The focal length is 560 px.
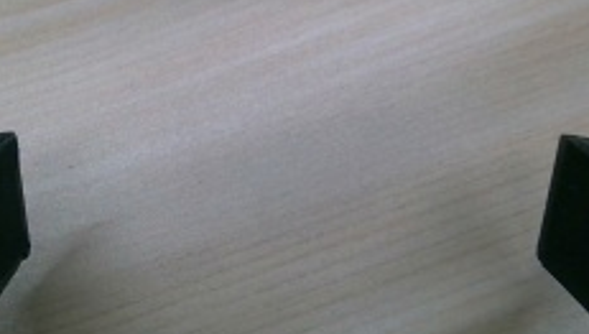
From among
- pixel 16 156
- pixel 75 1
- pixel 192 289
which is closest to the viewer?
pixel 16 156

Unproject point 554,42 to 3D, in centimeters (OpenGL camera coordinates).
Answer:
(5.8, 2.8, -12.9)

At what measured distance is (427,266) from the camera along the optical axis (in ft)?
0.355

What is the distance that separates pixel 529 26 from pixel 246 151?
7.1 centimetres

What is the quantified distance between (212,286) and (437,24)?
0.077 meters

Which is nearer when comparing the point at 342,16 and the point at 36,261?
the point at 36,261

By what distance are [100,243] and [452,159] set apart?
0.236 ft

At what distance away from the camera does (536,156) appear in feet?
0.387

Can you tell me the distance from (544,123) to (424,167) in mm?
28

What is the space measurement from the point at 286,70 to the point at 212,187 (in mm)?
31

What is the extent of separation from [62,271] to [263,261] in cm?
3.8

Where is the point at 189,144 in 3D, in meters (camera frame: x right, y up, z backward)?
(-0.022, 0.005, -0.113)

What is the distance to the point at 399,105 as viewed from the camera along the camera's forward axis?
4.72 inches

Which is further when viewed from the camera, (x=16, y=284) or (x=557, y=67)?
(x=557, y=67)

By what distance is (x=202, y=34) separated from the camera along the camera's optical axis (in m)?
0.123

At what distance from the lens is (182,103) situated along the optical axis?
11.6cm

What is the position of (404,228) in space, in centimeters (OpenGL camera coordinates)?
(2.1, -1.2, -11.0)

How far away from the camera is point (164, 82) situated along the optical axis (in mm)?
118

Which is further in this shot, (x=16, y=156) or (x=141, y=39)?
(x=141, y=39)

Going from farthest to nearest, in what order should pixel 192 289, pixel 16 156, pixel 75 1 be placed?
pixel 75 1
pixel 192 289
pixel 16 156

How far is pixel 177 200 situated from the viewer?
109 millimetres

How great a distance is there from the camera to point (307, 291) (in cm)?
10.5

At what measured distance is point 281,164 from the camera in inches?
4.46
